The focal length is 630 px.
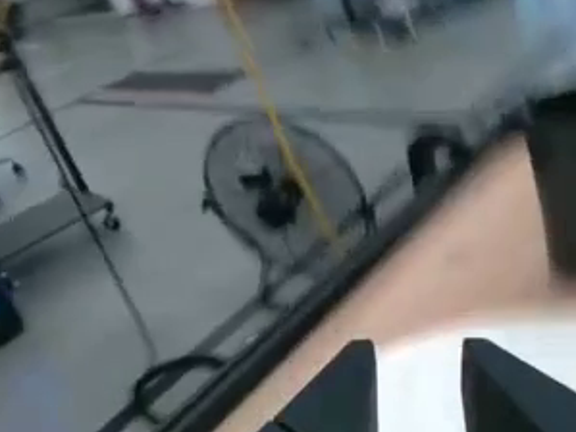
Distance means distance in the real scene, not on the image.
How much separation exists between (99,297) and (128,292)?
174mm

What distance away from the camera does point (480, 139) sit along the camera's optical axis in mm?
630

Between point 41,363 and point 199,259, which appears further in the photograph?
point 199,259

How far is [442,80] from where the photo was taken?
3554 mm

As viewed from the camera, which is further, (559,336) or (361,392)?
(559,336)

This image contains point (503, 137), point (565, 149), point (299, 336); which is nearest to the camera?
point (565, 149)

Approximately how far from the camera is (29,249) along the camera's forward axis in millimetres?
3262

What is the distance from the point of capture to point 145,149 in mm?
4074

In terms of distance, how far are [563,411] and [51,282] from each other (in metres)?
3.050

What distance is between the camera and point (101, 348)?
2.304 m

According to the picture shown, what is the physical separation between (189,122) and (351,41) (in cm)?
146.9

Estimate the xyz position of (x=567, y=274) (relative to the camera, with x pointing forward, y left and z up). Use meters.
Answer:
(0.440, -0.206, -0.043)

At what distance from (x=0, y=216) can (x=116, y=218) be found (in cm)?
73.1

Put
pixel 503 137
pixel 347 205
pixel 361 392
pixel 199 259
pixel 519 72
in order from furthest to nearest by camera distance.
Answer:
pixel 519 72
pixel 199 259
pixel 347 205
pixel 503 137
pixel 361 392

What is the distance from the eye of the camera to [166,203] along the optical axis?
3.243 m

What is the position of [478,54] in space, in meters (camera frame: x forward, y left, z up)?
(3.756, -1.166, 0.979)

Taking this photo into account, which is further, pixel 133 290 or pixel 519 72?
pixel 519 72

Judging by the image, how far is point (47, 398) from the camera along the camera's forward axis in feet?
7.065

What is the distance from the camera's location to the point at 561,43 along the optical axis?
3504 mm

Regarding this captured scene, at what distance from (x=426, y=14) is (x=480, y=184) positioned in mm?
4694

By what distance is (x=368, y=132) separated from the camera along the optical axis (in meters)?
3.150

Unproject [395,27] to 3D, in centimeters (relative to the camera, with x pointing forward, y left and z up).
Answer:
(485.2, -84.5, 144.9)

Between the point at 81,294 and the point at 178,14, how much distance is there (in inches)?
187.24
